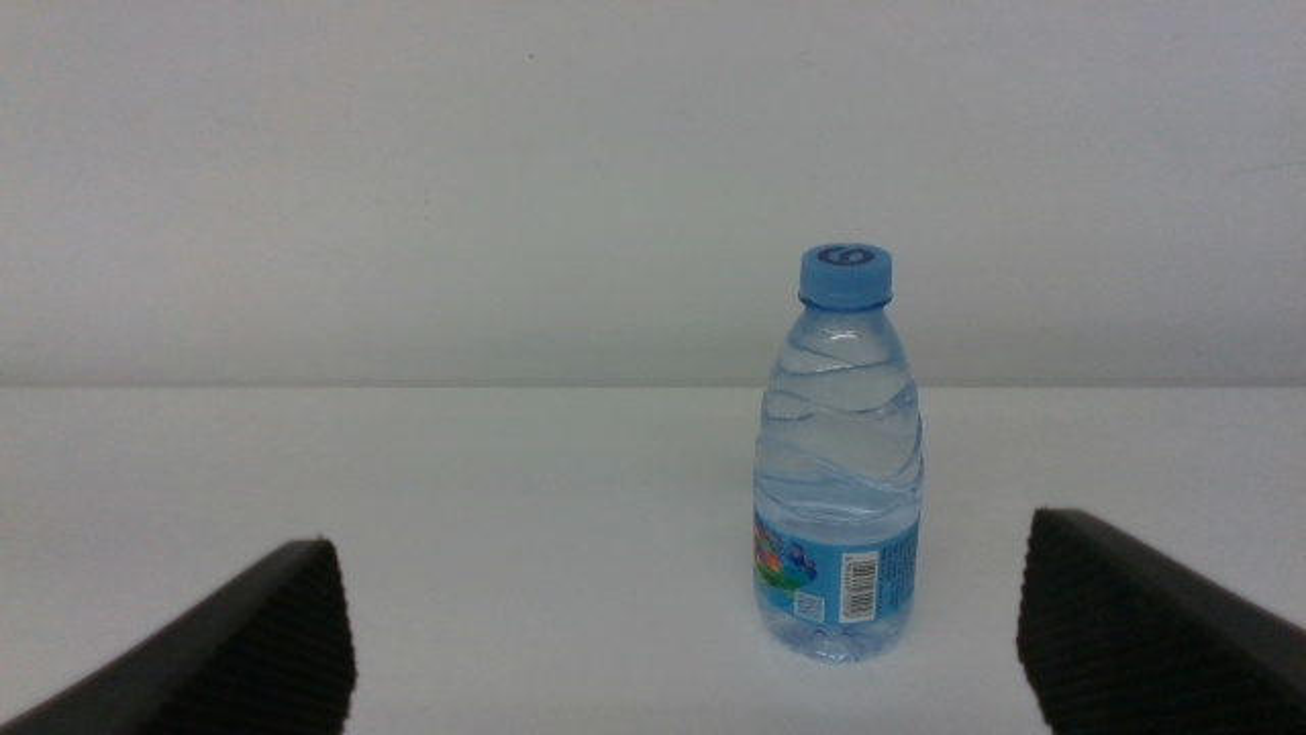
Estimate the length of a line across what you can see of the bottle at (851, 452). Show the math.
Physical size ≈ 6.2 cm
Opposite edges: (756, 450), (923, 454)
Size in pixels = sqrt((923 - 756)^2 + (454 - 450)^2) = 167 px
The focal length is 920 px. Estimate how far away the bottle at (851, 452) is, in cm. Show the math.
Distance = focal length * physical size / size in pixels = 920 * 6.2 / 167 = 34.2 cm
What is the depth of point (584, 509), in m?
0.491
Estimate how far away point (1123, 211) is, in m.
0.601
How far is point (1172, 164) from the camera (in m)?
0.585
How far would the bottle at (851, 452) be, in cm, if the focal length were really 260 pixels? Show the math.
Distance = focal length * physical size / size in pixels = 260 * 6.2 / 167 = 9.7 cm
